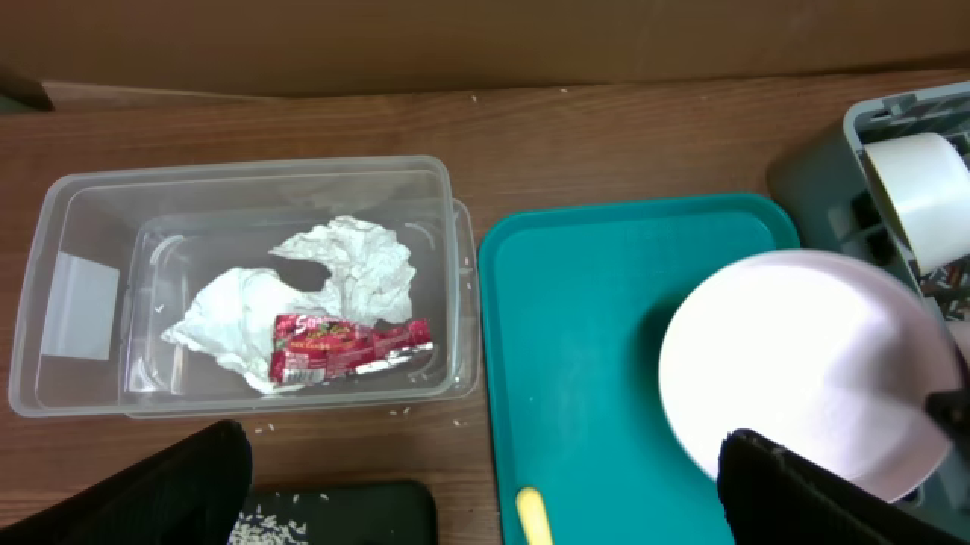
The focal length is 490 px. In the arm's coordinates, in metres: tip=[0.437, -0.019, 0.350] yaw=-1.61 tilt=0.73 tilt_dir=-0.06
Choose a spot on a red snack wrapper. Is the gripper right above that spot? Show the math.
Red snack wrapper: at (328, 348)
Where the gripper would land: (478, 421)
Error right in the picture ≈ -0.127 m
Error up in the picture ≈ 0.058 m
Picture right, in the arm's axes = (cos(yaw), sin(yaw)) = (cos(-1.61), sin(-1.61)) = (-0.039, -0.999)
Picture up, in the arm's axes = (-sin(yaw), cos(yaw)) = (0.999, -0.039)
Move = error right * picture right + error up * picture up = -0.127 * (-0.039, -0.999) + 0.058 * (0.999, -0.039) = (0.063, 0.125) m
Target = tip + move = (0.437, -0.019) + (0.063, 0.125) = (0.500, 0.106) m
Length of the move = sqrt(0.063^2 + 0.125^2) = 0.140 m
Lined up (within 0.02 m)? 0.140 >= 0.02, so no
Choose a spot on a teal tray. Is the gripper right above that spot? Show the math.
Teal tray: at (594, 270)
Where the gripper would land: (478, 421)
Error right in the picture ≈ 0.110 m
Error up in the picture ≈ 0.138 m
Picture right, in the arm's axes = (cos(yaw), sin(yaw)) = (cos(-1.61), sin(-1.61)) = (-0.039, -0.999)
Picture up, in the arm's axes = (-sin(yaw), cos(yaw)) = (0.999, -0.039)
Move = error right * picture right + error up * picture up = 0.110 * (-0.039, -0.999) + 0.138 * (0.999, -0.039) = (0.134, -0.115) m
Target = tip + move = (0.437, -0.019) + (0.134, -0.115) = (0.571, -0.134) m
Length of the move = sqrt(0.134^2 + (-0.115)^2) = 0.177 m
Lined up (within 0.02 m)? 0.177 >= 0.02, so no
